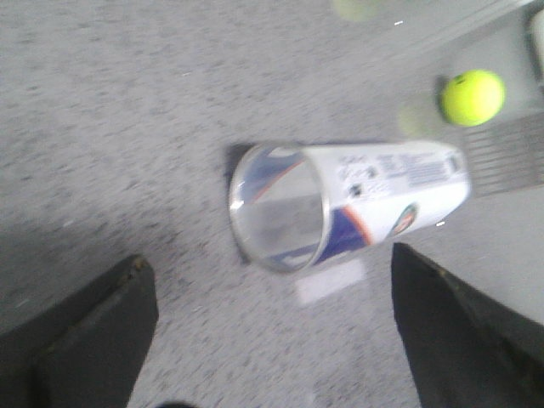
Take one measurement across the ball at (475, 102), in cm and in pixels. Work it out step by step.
True span ≈ 6.3 cm
Edges: (461, 74), (485, 121)
Span in pixels = √((485 - 461)² + (121 - 74)²) = 53 px
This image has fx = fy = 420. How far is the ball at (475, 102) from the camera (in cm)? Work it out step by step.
Depth = focal length × true span / span in pixels = 420 × 6.3 / 53 = 49.9 cm
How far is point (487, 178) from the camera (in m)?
0.545
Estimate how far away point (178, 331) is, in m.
0.216
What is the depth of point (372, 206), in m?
0.222
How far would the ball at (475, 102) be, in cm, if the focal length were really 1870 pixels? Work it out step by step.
Depth = focal length × true span / span in pixels = 1870 × 6.3 / 53 = 222.3 cm
